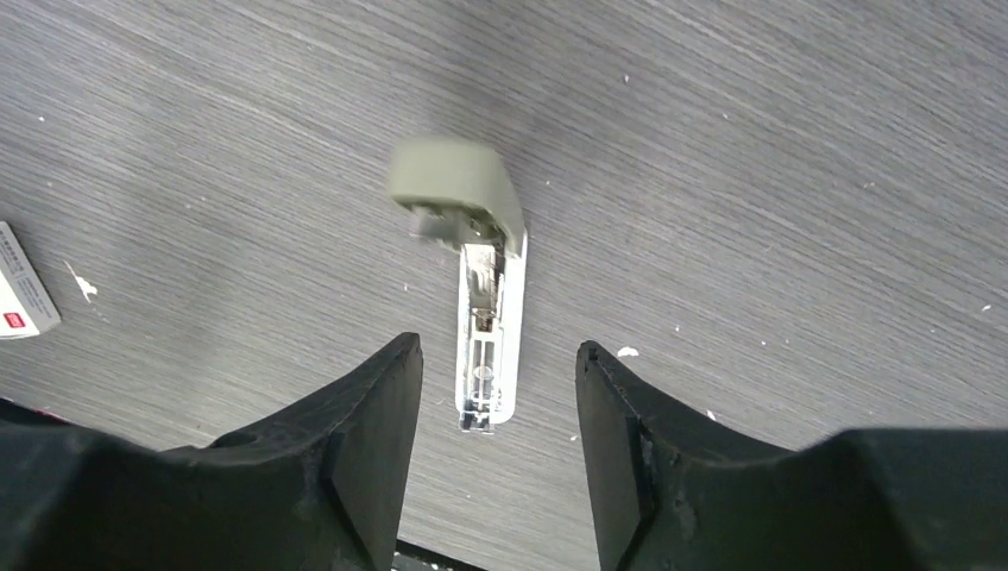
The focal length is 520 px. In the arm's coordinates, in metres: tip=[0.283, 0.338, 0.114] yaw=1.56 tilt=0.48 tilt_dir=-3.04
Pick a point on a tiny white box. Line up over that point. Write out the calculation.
Tiny white box: pixel (30, 312)
Where the gripper would land: (512, 240)
Gap right in the picture ≈ -0.240 m
Gap up in the picture ≈ -0.040 m
Picture right, in the arm's axes = (cos(yaw), sin(yaw)) = (cos(1.56), sin(1.56)) = (0.011, 1.000)
Picture up, in the arm's axes = (-sin(yaw), cos(yaw)) = (-1.000, 0.011)
Move = gap right × picture right + gap up × picture up = -0.240 × (0.011, 1.000) + (-0.040) × (-1.000, 0.011) = (0.037, -0.240) m
Target = tip + move = (0.283, 0.338) + (0.037, -0.240) = (0.320, 0.098) m
Length of the move = √(0.037² + (-0.240)²) = 0.243 m
Lined up to begin with (within 0.02 m)? 0.243 ≥ 0.02, so no
